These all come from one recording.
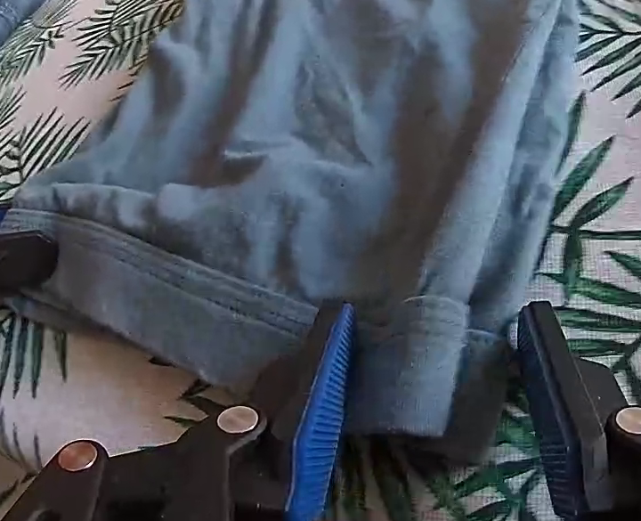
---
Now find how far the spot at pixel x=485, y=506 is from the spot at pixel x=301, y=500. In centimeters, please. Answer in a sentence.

It's about 6.3 centimetres.

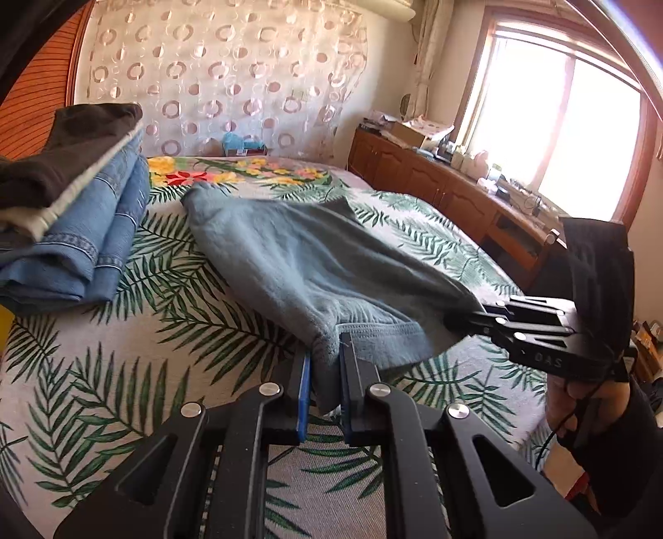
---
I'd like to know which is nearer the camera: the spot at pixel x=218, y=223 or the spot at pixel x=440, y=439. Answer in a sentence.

The closer one is the spot at pixel x=440, y=439.

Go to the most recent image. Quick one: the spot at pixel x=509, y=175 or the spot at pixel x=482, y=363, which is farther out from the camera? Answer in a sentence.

The spot at pixel x=509, y=175 is farther.

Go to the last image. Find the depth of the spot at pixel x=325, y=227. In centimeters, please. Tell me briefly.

23.5 centimetres.

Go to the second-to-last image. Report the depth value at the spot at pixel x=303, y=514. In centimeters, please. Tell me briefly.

Roughly 7.6 centimetres.

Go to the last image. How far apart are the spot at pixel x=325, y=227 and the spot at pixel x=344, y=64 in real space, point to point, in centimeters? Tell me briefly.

About 220.0 centimetres apart.

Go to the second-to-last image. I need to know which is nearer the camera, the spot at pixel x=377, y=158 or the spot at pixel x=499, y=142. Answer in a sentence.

The spot at pixel x=499, y=142 is nearer the lens.

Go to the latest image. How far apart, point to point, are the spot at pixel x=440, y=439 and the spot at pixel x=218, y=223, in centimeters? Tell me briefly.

Just about 21.7 centimetres.

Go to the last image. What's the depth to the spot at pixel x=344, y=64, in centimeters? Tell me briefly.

157.3 centimetres.

